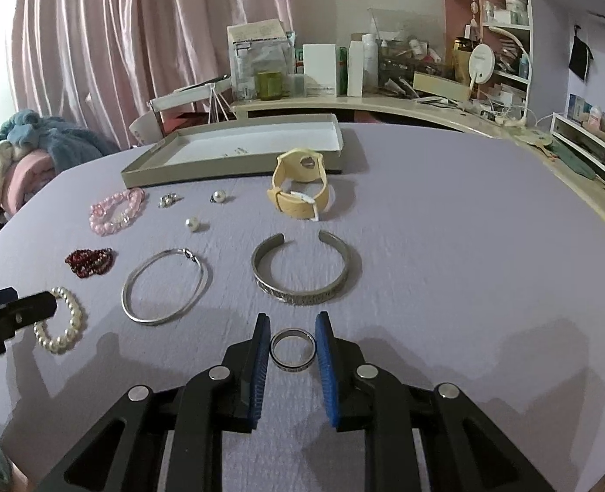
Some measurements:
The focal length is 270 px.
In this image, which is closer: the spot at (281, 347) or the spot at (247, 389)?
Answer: the spot at (247, 389)
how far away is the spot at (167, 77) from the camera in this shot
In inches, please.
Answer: 35.3 inches
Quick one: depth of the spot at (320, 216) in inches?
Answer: 9.0 inches
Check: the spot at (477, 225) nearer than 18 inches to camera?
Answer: yes
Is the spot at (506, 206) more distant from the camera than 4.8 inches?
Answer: yes
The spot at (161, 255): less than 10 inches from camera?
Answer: yes
